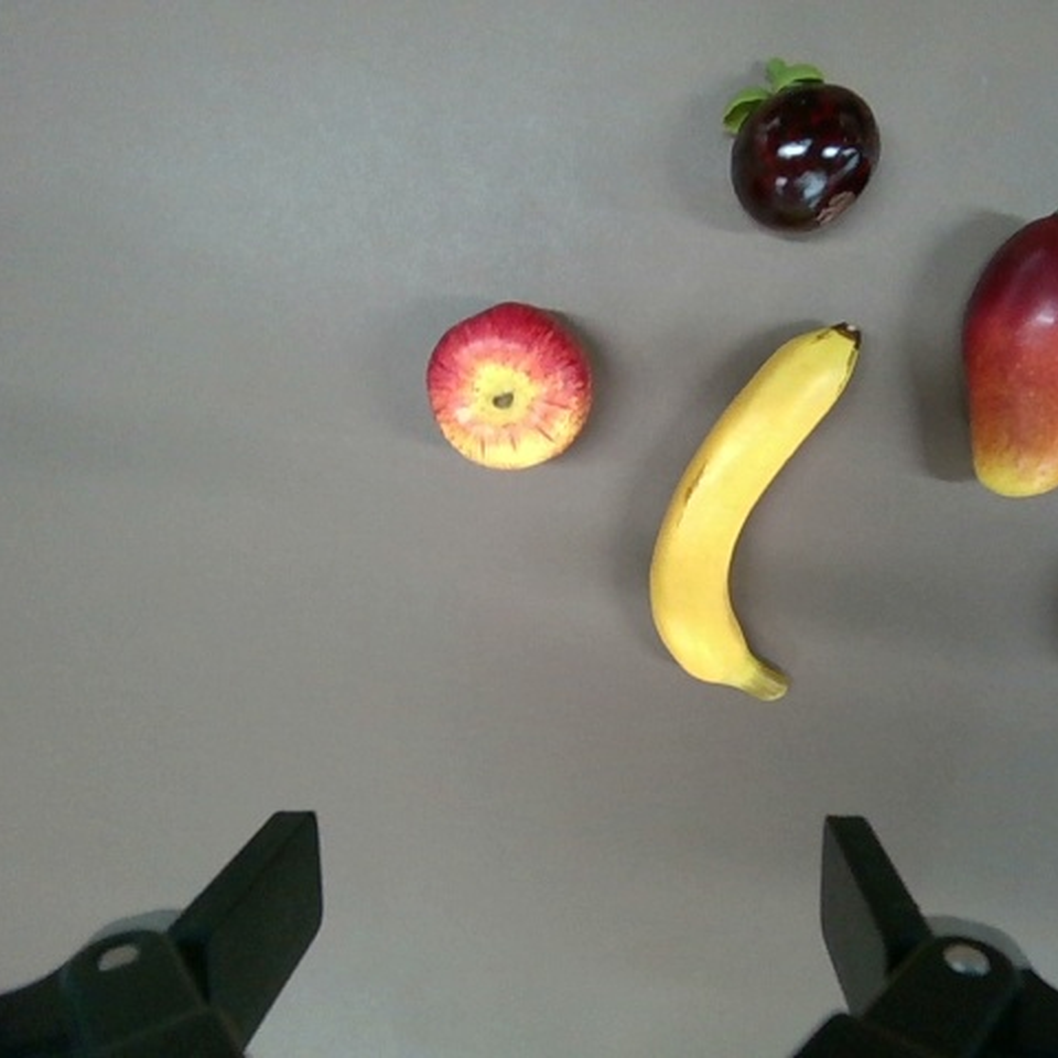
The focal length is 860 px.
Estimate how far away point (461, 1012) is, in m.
0.533
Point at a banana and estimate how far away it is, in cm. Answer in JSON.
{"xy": [801, 380], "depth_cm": 37.9}
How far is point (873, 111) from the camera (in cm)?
37.9
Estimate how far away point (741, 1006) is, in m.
0.522
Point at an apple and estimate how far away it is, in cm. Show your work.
Pixel: (508, 373)
Edges: (437, 421), (585, 353)
Size in pixels = sqrt((585 - 437)^2 + (421 - 353)^2) = 163 px
Physical size ≈ 7.0 cm
Distance from the camera = focal length * physical size / size in pixels = 860 * 7.0 / 163 = 36.9 cm
